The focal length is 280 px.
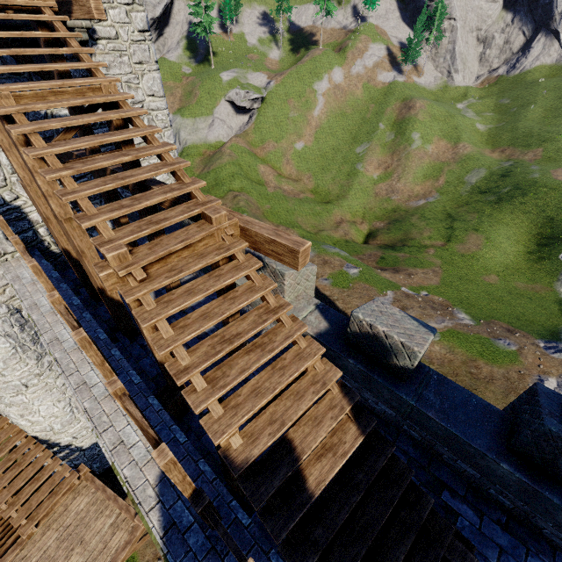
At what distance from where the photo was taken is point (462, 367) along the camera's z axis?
64.4 ft

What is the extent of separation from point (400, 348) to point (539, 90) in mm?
73898

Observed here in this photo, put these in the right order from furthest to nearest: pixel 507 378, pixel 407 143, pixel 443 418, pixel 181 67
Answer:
1. pixel 181 67
2. pixel 407 143
3. pixel 507 378
4. pixel 443 418

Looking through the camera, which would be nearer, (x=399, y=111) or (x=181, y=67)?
(x=399, y=111)

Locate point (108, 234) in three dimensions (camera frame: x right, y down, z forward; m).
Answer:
(-2.17, -0.59, 3.53)

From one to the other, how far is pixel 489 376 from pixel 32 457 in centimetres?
2444

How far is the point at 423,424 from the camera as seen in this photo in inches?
197

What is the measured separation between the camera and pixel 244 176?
4434cm

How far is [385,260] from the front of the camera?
3494 cm

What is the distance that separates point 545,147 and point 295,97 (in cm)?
4225

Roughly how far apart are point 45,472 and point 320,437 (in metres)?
11.5

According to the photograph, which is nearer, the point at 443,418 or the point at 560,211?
the point at 443,418

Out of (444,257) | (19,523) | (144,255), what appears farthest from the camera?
(444,257)

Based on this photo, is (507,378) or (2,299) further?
(507,378)

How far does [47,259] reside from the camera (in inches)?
350

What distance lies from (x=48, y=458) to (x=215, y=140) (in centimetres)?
5225

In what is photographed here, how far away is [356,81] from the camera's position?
186 ft

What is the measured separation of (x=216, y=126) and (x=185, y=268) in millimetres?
56496

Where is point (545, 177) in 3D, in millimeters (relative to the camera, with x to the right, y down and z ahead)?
(35744, -13930, 37938)

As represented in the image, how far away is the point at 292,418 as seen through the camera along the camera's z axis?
11.2 ft

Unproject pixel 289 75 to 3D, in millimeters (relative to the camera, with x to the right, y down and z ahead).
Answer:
(1635, -40350, 55062)

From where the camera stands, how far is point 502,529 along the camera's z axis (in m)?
4.50

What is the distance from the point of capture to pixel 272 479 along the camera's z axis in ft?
10.1
